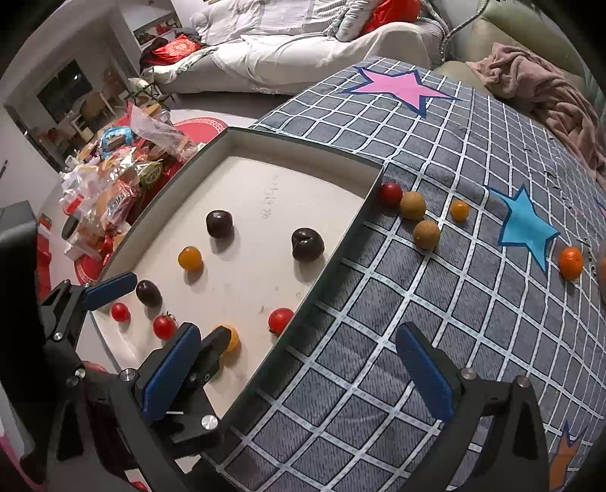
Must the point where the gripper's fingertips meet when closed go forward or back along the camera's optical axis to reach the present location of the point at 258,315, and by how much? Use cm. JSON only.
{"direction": "forward", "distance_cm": 5.7}

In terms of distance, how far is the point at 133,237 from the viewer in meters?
0.22

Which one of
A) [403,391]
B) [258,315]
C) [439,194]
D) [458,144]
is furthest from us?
[458,144]

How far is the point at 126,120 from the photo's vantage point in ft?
2.02

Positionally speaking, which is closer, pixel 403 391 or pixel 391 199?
pixel 403 391

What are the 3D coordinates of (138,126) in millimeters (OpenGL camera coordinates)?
(-396, 332, -413)

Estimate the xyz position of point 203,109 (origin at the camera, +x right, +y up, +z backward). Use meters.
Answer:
(-0.804, 1.284, -1.596)

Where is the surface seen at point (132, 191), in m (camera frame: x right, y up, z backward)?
(-0.422, 0.172, -0.473)

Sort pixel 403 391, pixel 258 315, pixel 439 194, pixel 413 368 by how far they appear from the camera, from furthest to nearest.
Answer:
pixel 439 194, pixel 258 315, pixel 403 391, pixel 413 368

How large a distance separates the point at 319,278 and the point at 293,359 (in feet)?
0.22

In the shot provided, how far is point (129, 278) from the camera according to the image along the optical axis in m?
0.16

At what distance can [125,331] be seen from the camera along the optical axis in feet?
0.66

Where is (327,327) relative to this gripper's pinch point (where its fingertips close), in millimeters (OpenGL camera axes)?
(23, -17, -46)

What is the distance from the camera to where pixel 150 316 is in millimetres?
202

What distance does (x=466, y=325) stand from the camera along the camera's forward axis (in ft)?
0.49

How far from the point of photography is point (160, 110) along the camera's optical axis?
1.864ft

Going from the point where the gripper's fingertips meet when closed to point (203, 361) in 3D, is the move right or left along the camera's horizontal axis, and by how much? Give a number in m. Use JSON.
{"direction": "left", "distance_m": 0.051}

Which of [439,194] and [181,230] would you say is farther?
[181,230]

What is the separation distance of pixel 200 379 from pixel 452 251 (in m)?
0.22

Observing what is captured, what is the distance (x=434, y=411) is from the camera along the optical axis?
0.06 metres

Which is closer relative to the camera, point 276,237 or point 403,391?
point 403,391

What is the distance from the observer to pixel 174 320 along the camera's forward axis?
18.8cm

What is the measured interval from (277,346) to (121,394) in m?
0.11

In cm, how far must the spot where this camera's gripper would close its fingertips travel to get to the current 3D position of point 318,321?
5.3

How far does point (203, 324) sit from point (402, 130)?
0.33 metres

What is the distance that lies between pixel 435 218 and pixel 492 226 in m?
0.07

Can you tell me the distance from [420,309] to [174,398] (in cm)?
17.6
